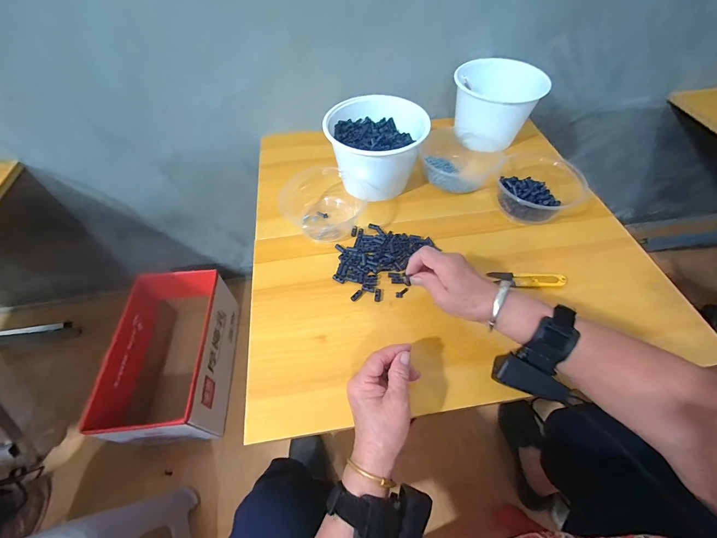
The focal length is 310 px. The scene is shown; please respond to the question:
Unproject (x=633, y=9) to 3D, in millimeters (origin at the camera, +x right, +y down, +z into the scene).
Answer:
(498, -471, 564)

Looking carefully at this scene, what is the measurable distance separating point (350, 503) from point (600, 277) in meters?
0.44

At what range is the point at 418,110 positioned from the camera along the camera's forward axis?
50.3cm

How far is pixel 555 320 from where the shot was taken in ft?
1.01

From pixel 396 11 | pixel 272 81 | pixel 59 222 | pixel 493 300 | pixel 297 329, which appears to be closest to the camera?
pixel 493 300

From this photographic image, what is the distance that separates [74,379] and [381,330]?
41.93 inches

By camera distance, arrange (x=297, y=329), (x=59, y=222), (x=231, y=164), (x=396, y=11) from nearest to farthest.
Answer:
(x=297, y=329) → (x=396, y=11) → (x=231, y=164) → (x=59, y=222)

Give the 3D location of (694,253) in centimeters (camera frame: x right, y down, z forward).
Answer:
(97.8, -4.4, 90.6)

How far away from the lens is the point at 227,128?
25.19 inches

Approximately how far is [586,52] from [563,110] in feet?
0.40

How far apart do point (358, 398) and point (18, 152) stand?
0.80 m

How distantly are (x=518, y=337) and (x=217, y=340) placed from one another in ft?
2.29

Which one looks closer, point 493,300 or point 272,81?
point 493,300

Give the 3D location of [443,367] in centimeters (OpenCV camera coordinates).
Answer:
(10.4, 12.0, 38.0)

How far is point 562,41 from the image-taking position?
1.875 ft

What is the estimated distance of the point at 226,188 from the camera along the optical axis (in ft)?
2.49

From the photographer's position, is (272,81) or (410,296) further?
(272,81)

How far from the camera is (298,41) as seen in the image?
1.854 ft

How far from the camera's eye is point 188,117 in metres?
0.61

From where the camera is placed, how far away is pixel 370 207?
20.72 inches

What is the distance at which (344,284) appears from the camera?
1.460 ft

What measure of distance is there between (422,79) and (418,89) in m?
0.02

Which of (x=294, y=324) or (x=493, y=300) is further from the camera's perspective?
(x=294, y=324)
